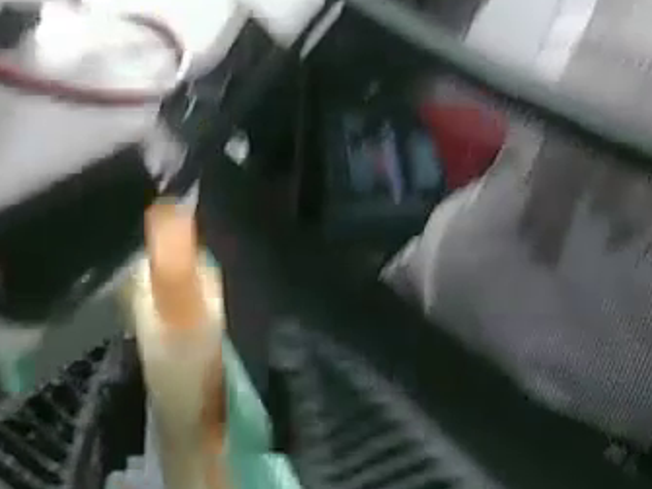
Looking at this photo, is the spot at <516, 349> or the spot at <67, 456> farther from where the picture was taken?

The spot at <516, 349>

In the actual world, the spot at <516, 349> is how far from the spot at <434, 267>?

9.8 centimeters

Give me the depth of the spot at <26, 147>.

14.5 centimeters

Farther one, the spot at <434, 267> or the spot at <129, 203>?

The spot at <434, 267>

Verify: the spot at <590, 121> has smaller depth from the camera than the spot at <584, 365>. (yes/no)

Yes

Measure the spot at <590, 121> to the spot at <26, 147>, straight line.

48.8 centimeters

